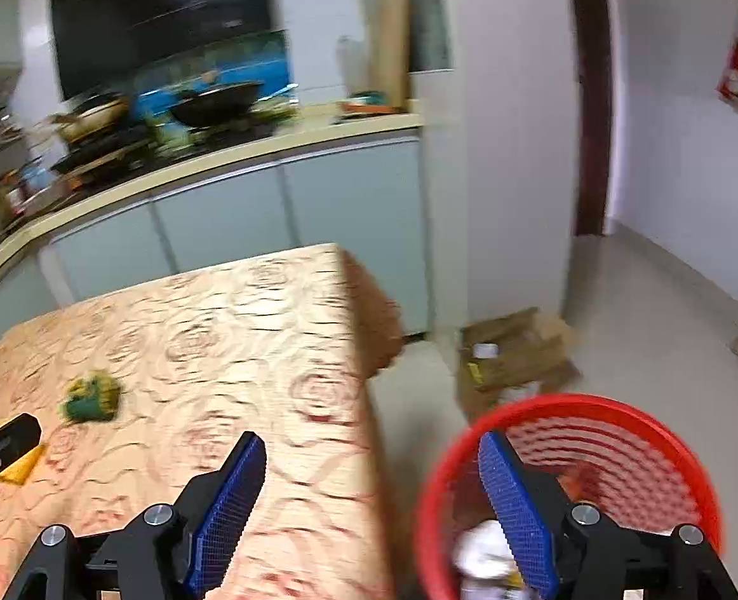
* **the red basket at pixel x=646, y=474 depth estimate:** 23 centimeters
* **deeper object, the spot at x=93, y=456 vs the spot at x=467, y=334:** The spot at x=467, y=334
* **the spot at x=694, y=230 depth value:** 143 centimeters
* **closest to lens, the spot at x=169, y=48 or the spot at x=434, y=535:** The spot at x=434, y=535
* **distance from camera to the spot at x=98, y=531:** 19 centimeters
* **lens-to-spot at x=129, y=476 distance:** 24 centimeters
